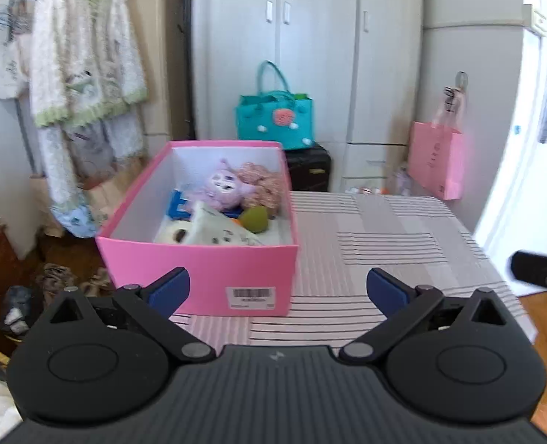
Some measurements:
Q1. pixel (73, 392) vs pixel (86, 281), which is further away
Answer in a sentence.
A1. That would be pixel (86, 281).

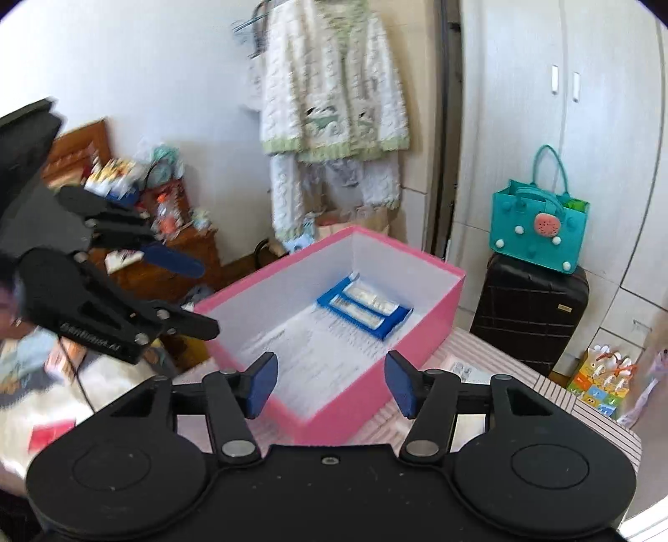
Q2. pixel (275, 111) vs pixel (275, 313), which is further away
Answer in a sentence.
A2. That would be pixel (275, 111).

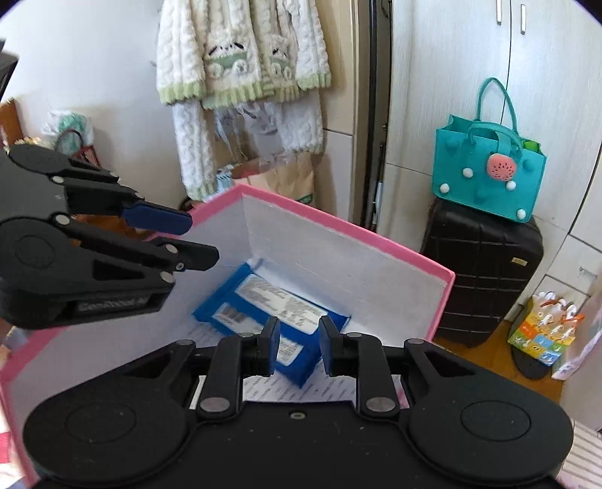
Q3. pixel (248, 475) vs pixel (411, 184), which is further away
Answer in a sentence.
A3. That would be pixel (411, 184).

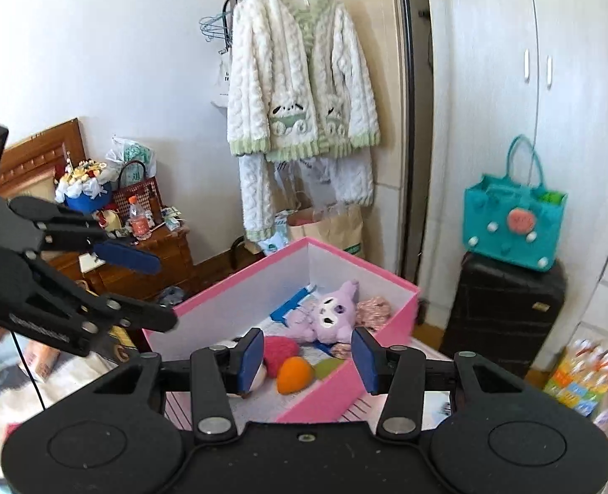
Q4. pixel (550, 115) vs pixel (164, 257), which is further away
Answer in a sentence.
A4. That would be pixel (164, 257).

